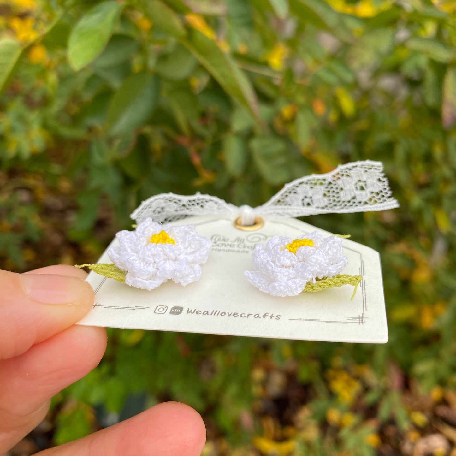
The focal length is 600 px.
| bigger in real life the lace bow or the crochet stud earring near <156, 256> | lace bow |
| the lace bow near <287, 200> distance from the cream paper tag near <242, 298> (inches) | 1.0 |
